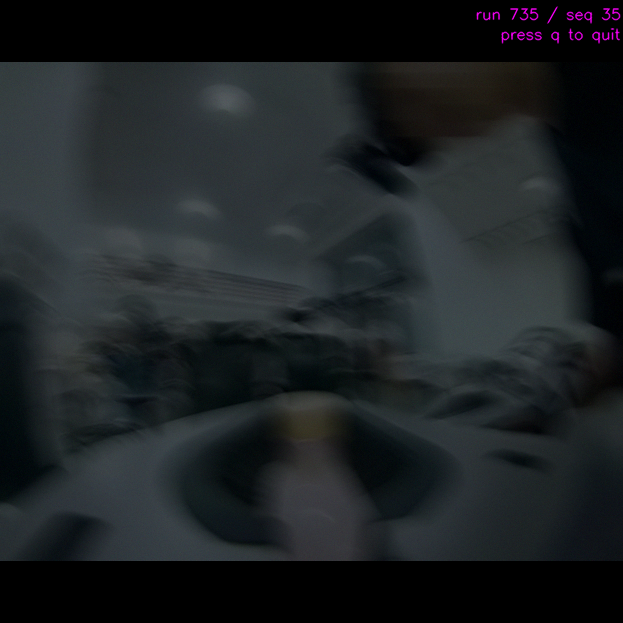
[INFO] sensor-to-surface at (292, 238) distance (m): 6.78
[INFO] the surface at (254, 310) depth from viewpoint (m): 5.86
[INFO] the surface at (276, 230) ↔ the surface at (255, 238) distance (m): 0.86
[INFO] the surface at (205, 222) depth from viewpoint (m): 5.36
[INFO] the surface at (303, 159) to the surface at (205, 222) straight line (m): 3.60
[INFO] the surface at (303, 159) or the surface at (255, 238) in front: surface at (303, 159)
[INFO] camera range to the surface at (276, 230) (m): 6.33
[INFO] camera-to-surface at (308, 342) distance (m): 1.44
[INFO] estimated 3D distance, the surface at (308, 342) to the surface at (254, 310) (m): 4.78
